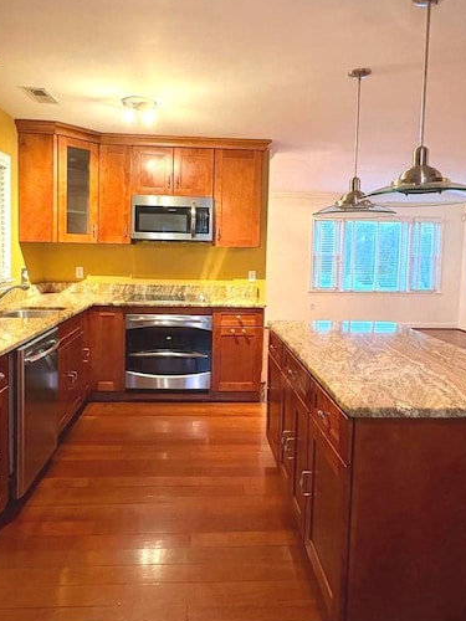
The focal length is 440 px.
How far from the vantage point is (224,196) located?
4.17 metres

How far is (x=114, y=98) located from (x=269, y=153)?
6.20ft

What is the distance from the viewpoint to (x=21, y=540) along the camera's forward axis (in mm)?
2207

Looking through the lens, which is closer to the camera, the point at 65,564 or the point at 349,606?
the point at 349,606

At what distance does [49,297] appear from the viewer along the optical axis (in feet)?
13.2

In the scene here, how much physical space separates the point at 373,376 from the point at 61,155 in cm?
333

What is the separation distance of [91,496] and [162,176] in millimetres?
2785

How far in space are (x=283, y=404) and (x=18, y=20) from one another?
94.1 inches

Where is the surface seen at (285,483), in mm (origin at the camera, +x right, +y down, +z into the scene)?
(302, 997, 2688)

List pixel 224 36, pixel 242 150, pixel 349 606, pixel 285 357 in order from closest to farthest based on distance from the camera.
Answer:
pixel 349 606 < pixel 224 36 < pixel 285 357 < pixel 242 150

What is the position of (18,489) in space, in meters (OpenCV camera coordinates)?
(-1.14, 0.93, 2.38)

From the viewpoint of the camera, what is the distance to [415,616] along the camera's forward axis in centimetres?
162

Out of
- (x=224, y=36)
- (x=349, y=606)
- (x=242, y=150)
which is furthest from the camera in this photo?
(x=242, y=150)

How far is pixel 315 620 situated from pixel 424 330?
24.0ft

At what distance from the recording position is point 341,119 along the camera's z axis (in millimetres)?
3463

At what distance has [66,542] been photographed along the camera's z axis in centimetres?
220

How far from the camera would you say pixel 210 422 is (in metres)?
3.71

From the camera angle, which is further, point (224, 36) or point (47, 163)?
point (47, 163)

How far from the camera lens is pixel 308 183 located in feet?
23.5

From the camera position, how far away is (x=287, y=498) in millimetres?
2593

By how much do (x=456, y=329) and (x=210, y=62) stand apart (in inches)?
309

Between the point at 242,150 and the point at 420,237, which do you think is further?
the point at 420,237

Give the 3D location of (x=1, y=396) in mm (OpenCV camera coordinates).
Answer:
(-1140, 411, 2179)
